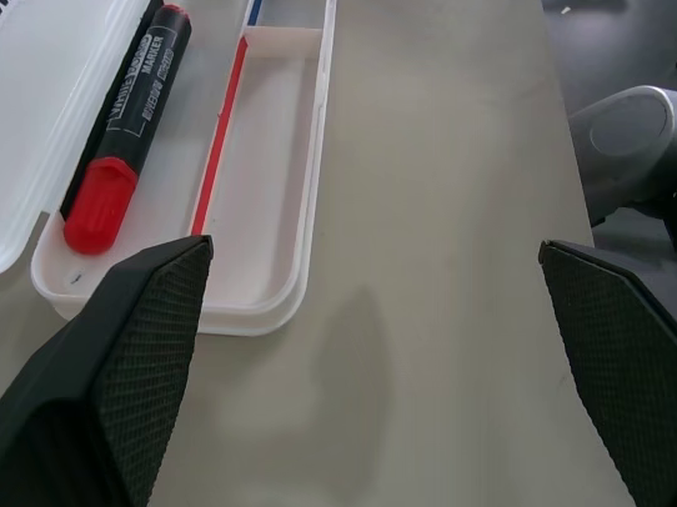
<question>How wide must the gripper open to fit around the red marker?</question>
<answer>1.7 centimetres.</answer>
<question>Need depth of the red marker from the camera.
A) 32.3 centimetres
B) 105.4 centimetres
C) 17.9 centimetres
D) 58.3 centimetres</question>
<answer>C</answer>
